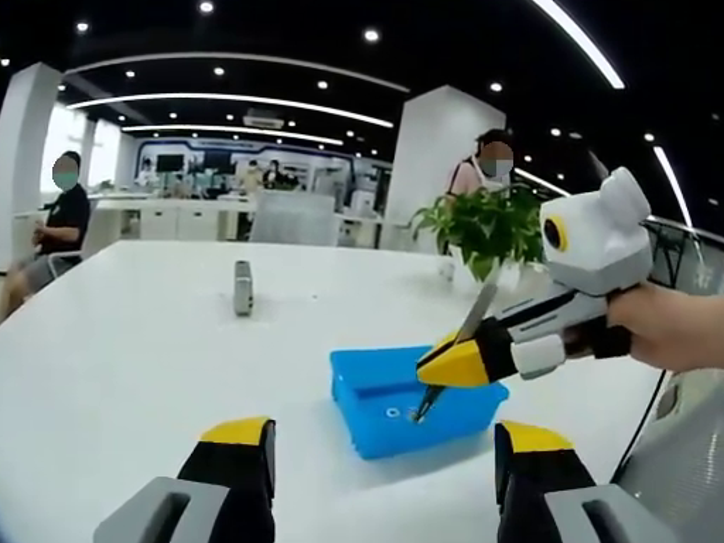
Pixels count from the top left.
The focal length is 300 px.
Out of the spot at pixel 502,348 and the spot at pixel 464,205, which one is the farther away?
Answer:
The spot at pixel 464,205.
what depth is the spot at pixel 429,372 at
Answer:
187 mm.
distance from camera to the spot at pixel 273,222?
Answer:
1625 mm.
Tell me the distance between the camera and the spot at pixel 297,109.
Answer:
4586 mm.
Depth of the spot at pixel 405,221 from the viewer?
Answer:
3451 mm.
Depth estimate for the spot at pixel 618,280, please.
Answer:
131 mm.
